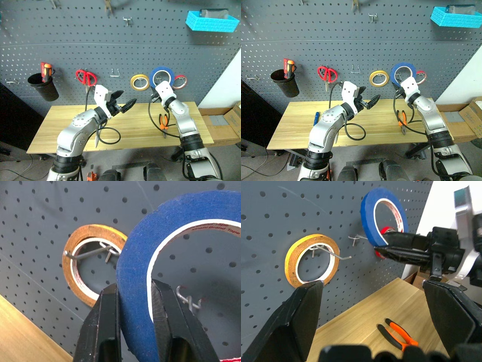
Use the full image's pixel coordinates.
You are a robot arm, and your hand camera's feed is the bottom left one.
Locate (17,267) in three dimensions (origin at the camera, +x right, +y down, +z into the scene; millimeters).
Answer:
(-169, -6, 291)

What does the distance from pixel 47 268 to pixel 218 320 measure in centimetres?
22.4

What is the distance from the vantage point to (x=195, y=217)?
3.73 inches

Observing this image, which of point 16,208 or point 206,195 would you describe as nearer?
point 206,195

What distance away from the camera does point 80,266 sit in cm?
22.5

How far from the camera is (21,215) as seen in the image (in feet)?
0.803

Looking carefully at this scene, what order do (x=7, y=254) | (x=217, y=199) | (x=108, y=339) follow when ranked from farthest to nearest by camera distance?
(x=7, y=254) → (x=217, y=199) → (x=108, y=339)

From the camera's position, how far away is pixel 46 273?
262 mm

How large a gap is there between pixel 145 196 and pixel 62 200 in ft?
0.326

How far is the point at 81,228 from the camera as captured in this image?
0.195m

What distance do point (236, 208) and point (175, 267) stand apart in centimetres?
8.9

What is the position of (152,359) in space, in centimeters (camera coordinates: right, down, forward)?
(1.4, 4.0, 8.1)

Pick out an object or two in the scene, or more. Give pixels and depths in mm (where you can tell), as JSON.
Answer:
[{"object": "bare metal hook", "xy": [189, 298]}, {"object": "blue tape roll", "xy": [135, 299], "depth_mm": 88}]

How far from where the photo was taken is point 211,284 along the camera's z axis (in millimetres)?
165

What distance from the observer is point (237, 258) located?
0.492ft

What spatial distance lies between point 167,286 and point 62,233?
0.570 ft

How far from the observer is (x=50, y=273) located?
0.259 metres

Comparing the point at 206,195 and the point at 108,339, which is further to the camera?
the point at 206,195
